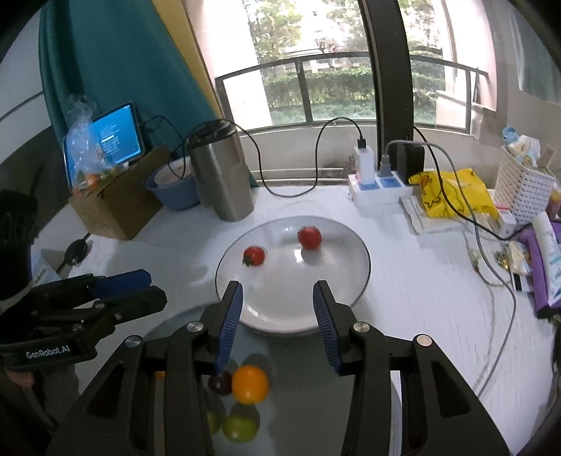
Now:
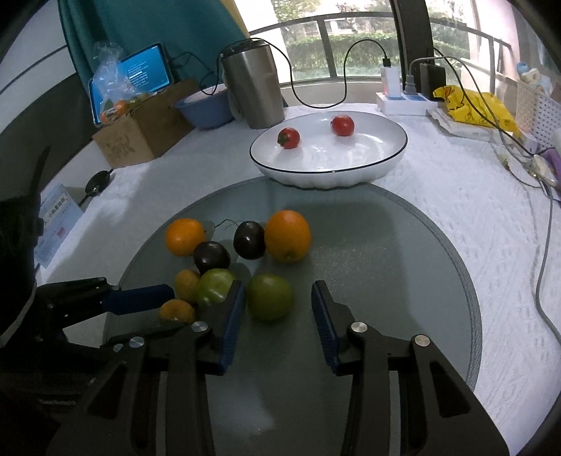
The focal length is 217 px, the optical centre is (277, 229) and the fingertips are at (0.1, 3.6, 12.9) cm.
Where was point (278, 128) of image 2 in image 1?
[244, 242]
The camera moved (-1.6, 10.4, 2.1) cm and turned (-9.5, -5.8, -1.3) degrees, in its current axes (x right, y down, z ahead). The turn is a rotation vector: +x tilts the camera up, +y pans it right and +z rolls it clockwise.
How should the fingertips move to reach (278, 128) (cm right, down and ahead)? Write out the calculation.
In image 1: (244, 242)
Lens distortion: too large to triangulate
Estimated depth ≈ 27.3 cm
Right of the camera ≈ 0.2 cm
Down from the camera ≈ -13.8 cm
From the fingertips = (right, down, depth) - fingertips = (0.2, -13.8, 27.3) - (0.1, 3.6, 12.9) = (0.1, -17.4, 14.4) cm
Between the fingers? no
